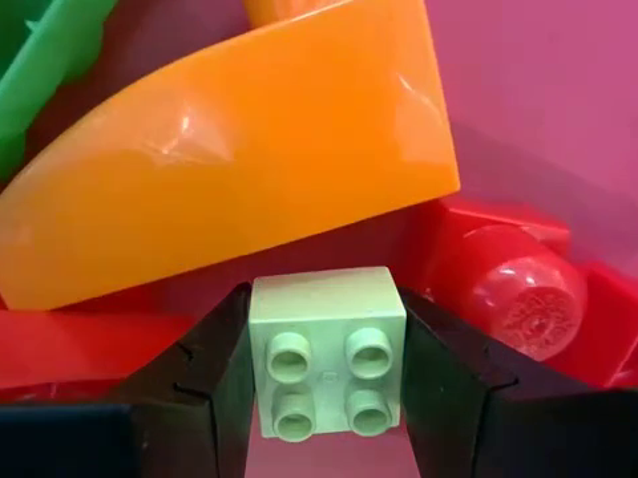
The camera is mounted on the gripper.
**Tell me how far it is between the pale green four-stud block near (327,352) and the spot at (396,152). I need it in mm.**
42 mm

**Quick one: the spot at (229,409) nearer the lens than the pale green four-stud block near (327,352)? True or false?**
True

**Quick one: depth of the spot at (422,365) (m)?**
0.082 m

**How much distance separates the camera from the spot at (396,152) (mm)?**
80 mm

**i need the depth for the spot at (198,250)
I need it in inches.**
3.3 in

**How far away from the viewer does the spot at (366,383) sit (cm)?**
9.2 cm

